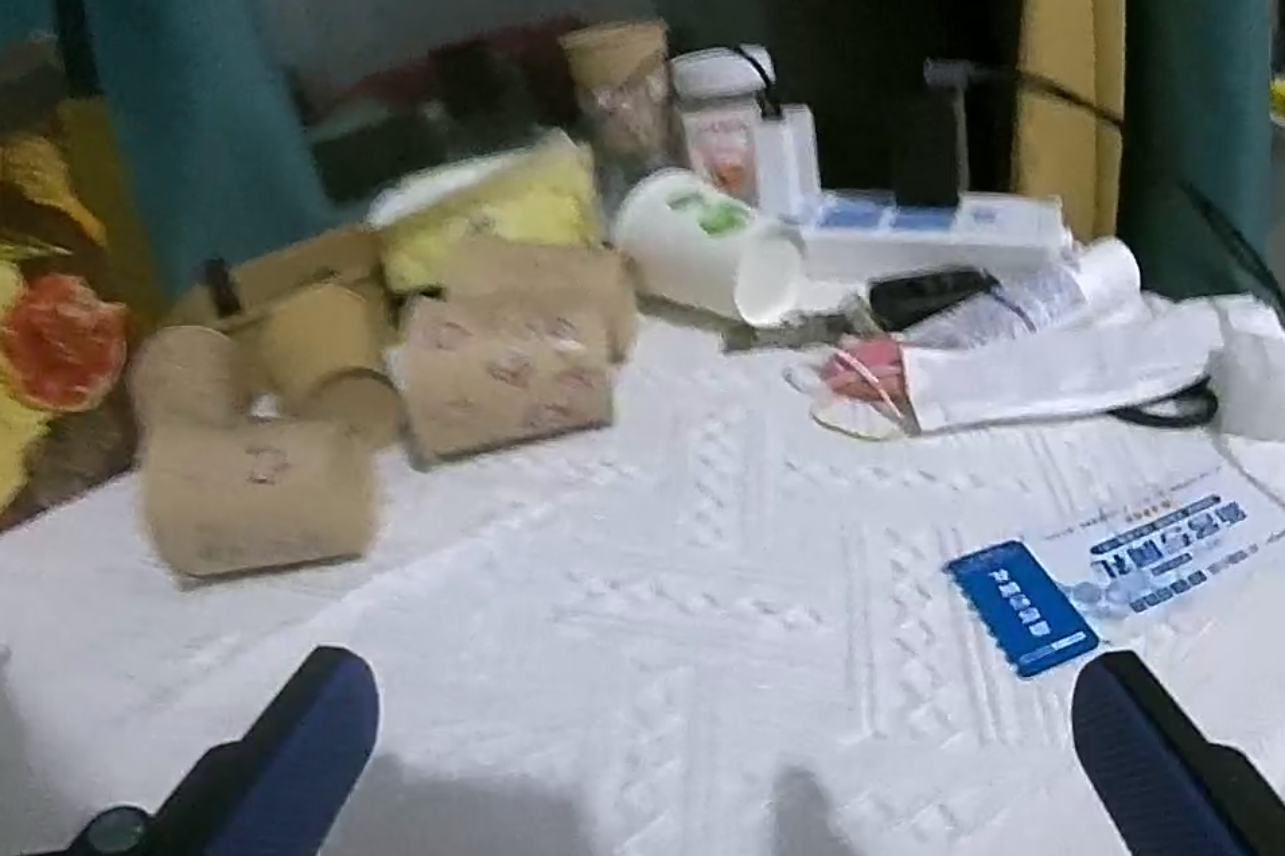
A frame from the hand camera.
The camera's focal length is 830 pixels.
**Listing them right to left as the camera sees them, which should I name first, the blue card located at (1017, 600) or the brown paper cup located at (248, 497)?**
The blue card.

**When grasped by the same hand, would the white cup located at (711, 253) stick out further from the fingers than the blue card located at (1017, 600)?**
Yes.

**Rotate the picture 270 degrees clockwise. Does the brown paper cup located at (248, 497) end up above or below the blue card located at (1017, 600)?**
Below.

